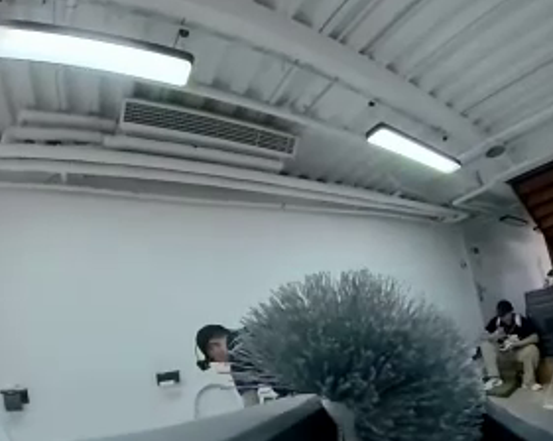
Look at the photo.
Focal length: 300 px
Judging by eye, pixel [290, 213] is 3.1m from the camera.
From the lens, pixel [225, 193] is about 2.9m away.
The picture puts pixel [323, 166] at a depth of 2.9m.
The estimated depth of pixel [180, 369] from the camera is 2.3m.
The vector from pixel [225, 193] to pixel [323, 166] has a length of 1.0m.
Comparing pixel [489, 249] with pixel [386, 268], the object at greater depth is pixel [489, 249].
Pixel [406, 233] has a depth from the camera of 3.5m.
